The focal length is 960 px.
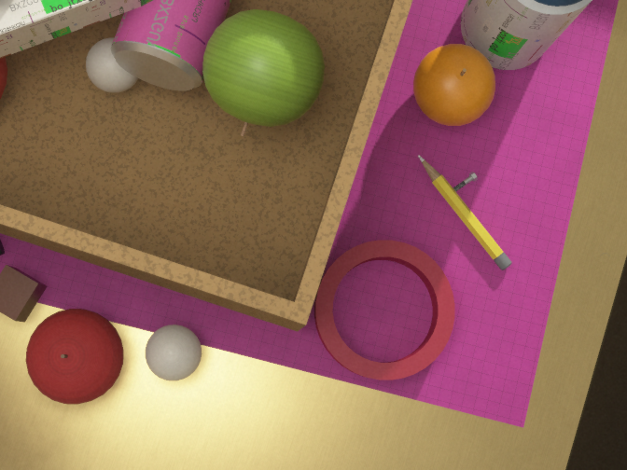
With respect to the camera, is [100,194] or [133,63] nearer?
[133,63]

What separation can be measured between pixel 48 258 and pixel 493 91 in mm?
347

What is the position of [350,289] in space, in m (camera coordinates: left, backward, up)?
(-0.027, -0.711, -0.041)

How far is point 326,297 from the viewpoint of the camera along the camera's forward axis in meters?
0.69

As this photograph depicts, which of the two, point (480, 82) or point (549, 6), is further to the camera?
point (480, 82)

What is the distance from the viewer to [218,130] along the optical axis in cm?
71.9

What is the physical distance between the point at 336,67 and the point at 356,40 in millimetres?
27

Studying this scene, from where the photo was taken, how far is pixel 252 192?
0.71 metres

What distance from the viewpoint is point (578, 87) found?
73.9 cm

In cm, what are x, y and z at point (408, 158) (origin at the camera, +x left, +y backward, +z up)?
(-7.2, -72.6, 5.8)

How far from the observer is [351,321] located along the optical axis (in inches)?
27.90

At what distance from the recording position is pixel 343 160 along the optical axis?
55.0 cm

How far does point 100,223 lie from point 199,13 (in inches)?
6.79

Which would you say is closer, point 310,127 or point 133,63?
point 133,63

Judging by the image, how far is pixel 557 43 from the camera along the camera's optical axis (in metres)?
0.74

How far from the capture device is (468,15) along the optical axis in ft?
2.31

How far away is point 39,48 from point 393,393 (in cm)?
36.8
